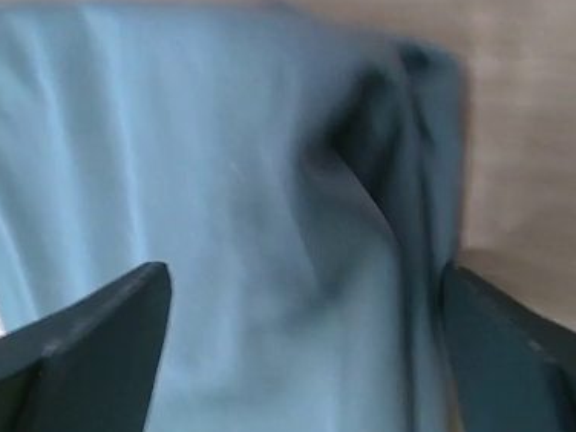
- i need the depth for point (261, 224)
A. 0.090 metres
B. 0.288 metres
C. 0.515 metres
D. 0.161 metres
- D
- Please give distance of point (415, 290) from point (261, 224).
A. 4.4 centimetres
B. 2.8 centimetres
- A
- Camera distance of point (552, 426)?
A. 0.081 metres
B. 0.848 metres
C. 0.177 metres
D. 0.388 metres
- A
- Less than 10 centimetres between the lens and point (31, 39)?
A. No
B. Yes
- A
